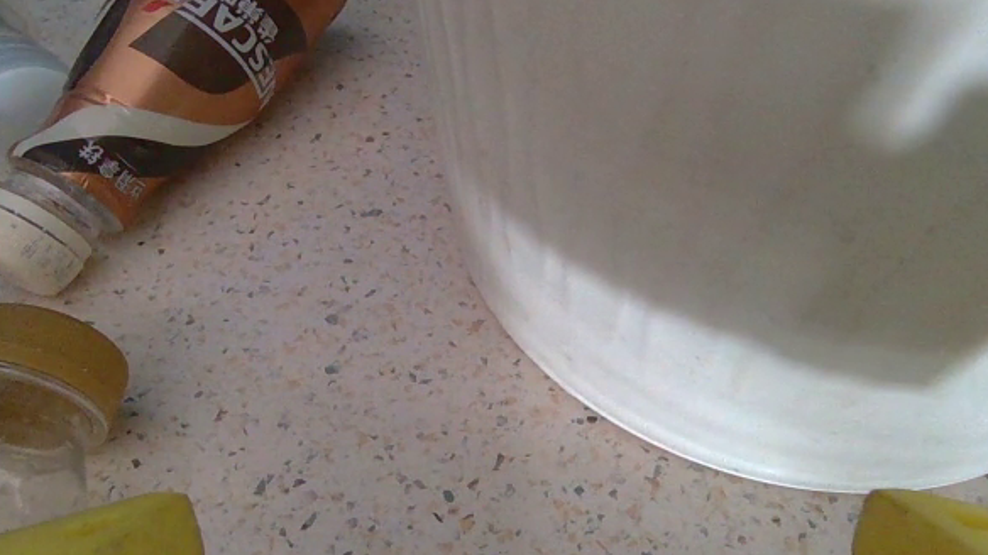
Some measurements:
1. Does the end effector need a leftward or rightward shift to align with the brown coffee bottle at x=192, y=39? Tell me briefly.
Left, judging by the image.
2. Which way to the gold-capped bottle at x=31, y=378 from the tool tip, left or right? Tell me briefly.
Pretty sure it's left.
3. Q: Based on the wrist camera image, which vertical direction must the end effector shift to point directly at the brown coffee bottle at x=192, y=39? Tell me briefly.
Up, toward the brown coffee bottle at x=192, y=39.
4. How far in the gripper's pointing direction does the gold-capped bottle at x=31, y=378 lie beyond the fingertips (cm)? Tell me briefly.
The gold-capped bottle at x=31, y=378: 5.0 cm.
5. Estimate the camera's range to the brown coffee bottle at x=192, y=39. (Unit: cm) Tell me briefly.
About 20.9 cm.
